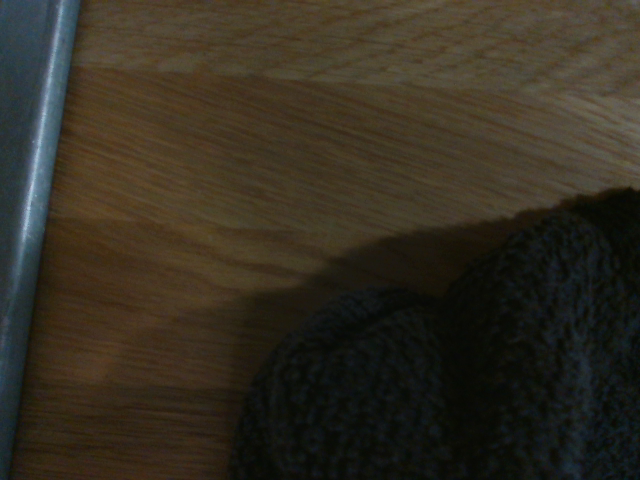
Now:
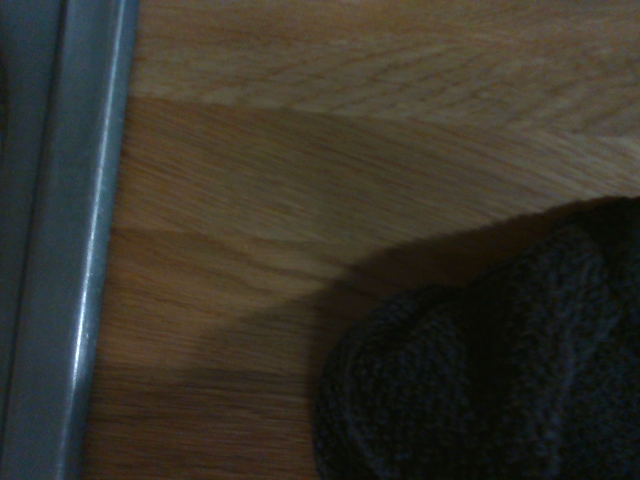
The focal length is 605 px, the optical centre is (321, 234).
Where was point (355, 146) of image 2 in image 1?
[338, 117]
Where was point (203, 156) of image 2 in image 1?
[159, 133]
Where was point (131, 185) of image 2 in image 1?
[74, 168]
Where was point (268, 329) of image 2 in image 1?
[236, 337]
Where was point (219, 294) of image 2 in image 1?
[177, 295]
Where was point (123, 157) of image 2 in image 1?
[65, 136]
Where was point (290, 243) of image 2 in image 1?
[262, 233]
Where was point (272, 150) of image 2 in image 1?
[240, 124]
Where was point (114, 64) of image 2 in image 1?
[54, 28]
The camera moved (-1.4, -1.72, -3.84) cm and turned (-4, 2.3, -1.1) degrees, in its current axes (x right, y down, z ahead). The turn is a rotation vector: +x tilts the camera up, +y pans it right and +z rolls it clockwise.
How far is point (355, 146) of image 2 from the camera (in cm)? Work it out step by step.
In image 1: (338, 117)
Lens distortion: small
Corrected for the turn = (338, 117) rotated by (4, -2.3, 1.1) degrees = (316, 73)
Shift in y = 73 - 146 = -73 px
Pixels from centre = 73 - 234 = -161 px
Depth = (focal length * move down - pixels from centre * move ahead) / shift = (605 * (-1.72) - (-161) * (-3.84)) / (-73) = (-1040.6 - 618.24) / (-73) = -1658.84 / (-73) = 22.7 cm
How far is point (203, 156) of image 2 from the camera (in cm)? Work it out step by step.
In image 1: (159, 133)
Lens distortion: small
Corrected for the turn = (159, 133) rotated by (4, -2.3, 1.1) degrees = (133, 84)
Shift in y = 84 - 156 = -72 px
Pixels from centre = 84 - 234 = -150 px
Depth = (focal length * move down - pixels from centre * move ahead) / shift = (605 * (-1.72) - (-150) * (-3.84)) / (-72) = (-1040.6 - 576) / (-72) = -1616.6 / (-72) = 22.5 cm
